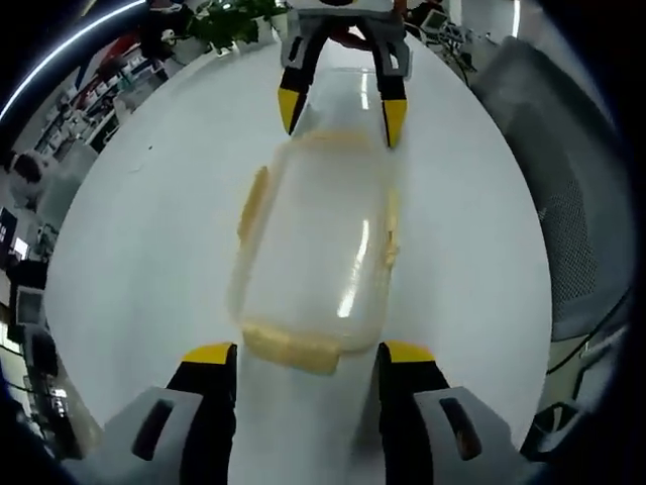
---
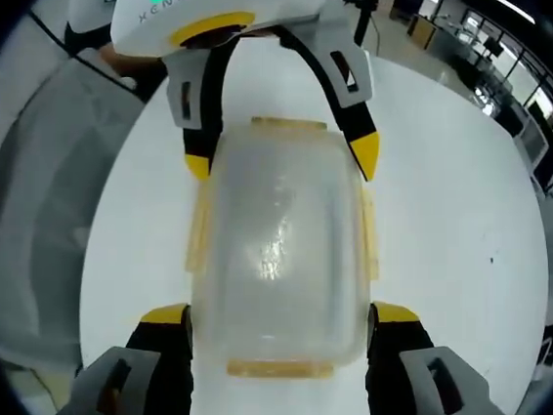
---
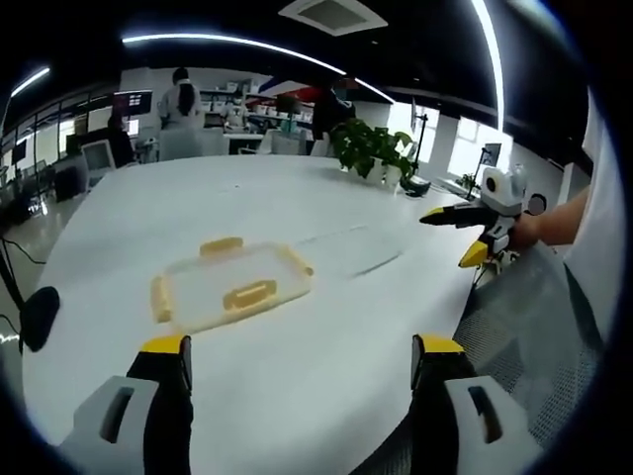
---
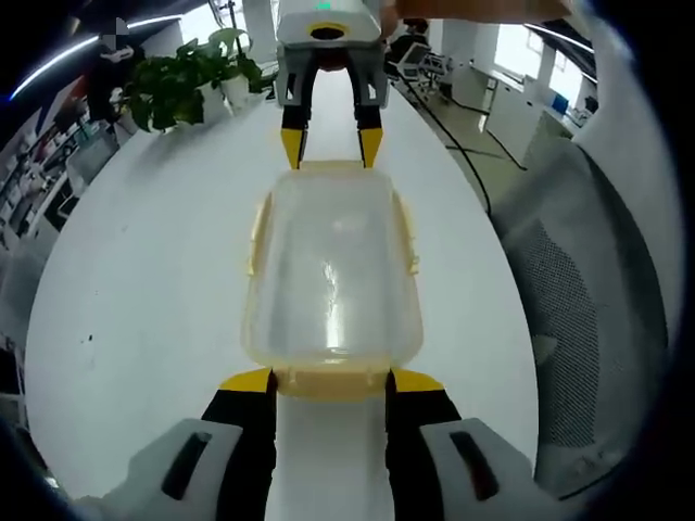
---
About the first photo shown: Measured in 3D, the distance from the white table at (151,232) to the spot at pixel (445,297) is 303mm.
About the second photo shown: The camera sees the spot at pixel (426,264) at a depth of 190mm.
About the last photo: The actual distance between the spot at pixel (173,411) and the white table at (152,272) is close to 187mm.
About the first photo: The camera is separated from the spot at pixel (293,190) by 181mm.
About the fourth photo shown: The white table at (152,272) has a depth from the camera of 238mm.
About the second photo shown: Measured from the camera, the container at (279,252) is 158mm away.
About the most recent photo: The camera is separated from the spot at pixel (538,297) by 221mm.
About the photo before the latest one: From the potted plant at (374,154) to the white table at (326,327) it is 777mm.
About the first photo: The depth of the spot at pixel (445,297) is 127mm.
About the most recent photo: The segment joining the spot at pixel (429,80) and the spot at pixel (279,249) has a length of 3417mm.
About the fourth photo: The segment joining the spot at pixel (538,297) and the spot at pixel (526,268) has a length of 44mm.
